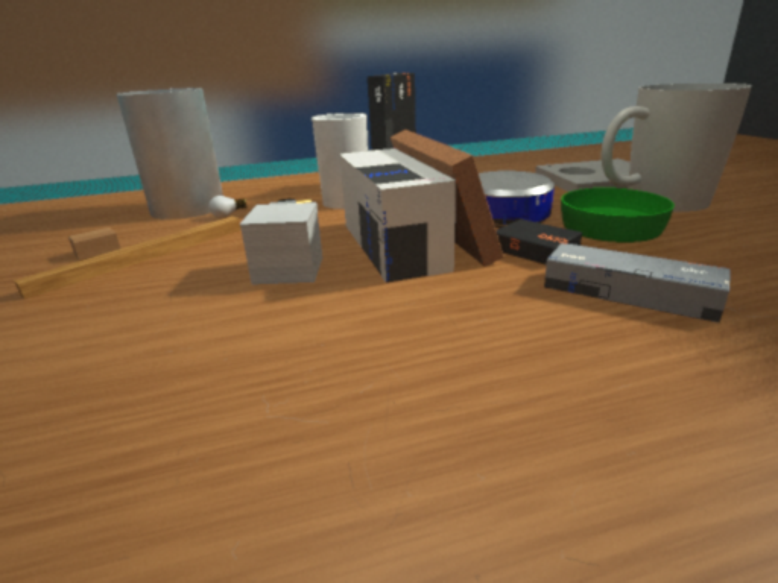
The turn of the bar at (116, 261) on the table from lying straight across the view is 49°.
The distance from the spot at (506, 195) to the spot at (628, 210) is 124mm.
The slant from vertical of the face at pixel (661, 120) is 3°.
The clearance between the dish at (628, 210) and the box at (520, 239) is 26mm.
